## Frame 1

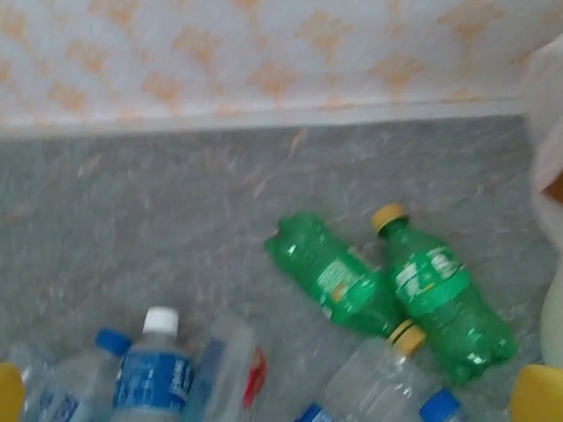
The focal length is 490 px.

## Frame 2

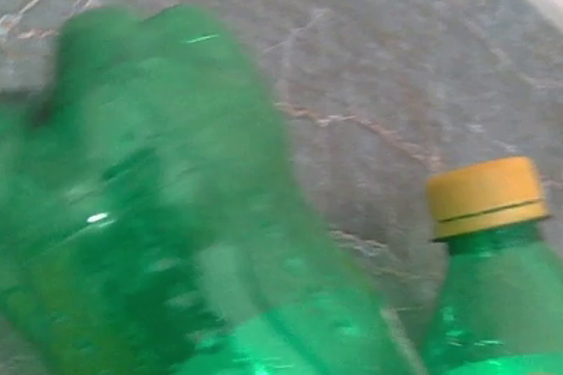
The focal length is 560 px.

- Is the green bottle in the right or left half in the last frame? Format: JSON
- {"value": "left"}
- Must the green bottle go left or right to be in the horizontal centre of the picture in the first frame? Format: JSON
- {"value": "left"}
